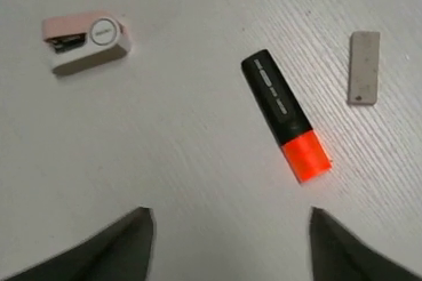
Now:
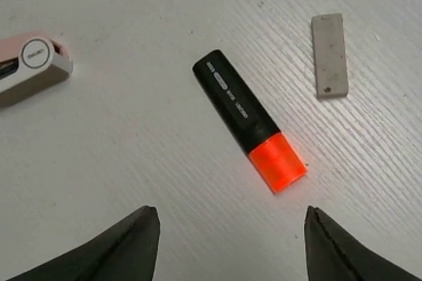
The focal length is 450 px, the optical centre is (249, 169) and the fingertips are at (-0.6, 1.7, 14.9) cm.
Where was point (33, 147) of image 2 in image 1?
[89, 115]
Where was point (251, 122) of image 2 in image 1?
[288, 118]
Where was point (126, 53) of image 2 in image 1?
[181, 40]
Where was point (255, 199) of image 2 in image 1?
[283, 186]
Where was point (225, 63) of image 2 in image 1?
[271, 62]
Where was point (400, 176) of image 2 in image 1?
[410, 181]
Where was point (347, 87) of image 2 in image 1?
[375, 98]
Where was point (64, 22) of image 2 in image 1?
[127, 4]
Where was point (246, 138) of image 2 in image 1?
[282, 132]
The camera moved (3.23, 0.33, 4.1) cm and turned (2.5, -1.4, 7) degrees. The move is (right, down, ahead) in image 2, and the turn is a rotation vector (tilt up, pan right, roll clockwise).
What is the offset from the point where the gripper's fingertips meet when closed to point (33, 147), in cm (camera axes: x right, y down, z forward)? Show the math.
In image 1: (89, 115)
Lens distortion: small
Without the rotation = (89, 115) rotated by (-2.5, 1.4, -7) degrees = (98, 154)
Disparity in x = 98 - 33 = 65 px
Pixels from centre = 98 - 249 = -151 px
Depth = (focal length * move right - pixels from centre * move ahead) / disparity = (450 * 3.23 - (-151) * 4.1) / 65 = (1453.5 - (-619.1)) / 65 = 2072.6 / 65 = 31.9 cm
Right of the camera = (x - centre x) * depth / focal length = (33 - 249) * 31.9 / 450 = -15.3 cm
Down from the camera = (y - centre y) * depth / focal length = (147 - 169) * 31.9 / 450 = -1.6 cm
From the fingertips = (right, down, depth) - fingertips = (-15.3, -1.6, 31.9) - (-0.6, 1.7, 14.9) = (-14.7, -3.3, 17.0) cm
Would the fingertips close on that exact spot? no
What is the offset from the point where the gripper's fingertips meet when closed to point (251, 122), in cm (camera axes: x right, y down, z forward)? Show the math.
In image 1: (288, 118)
Lens distortion: small
Without the rotation = (288, 118) rotated by (-2.5, 1.4, -7) degrees = (294, 133)
Disparity in x = 294 - 251 = 43 px
Pixels from centre = 294 - 249 = 45 px
Depth = (focal length * move right - pixels from centre * move ahead) / disparity = (450 * 3.23 - 45 * 4.1) / 43 = (1453.5 - 184.5) / 43 = 1269 / 43 = 29.5 cm
Right of the camera = (x - centre x) * depth / focal length = (251 - 249) * 29.5 / 450 = 0.1 cm
Down from the camera = (y - centre y) * depth / focal length = (122 - 169) * 29.5 / 450 = -3.1 cm
From the fingertips = (right, down, depth) - fingertips = (0.1, -3.1, 29.5) - (-0.6, 1.7, 14.9) = (0.7, -4.8, 14.6) cm
Would the fingertips close on that exact spot? no
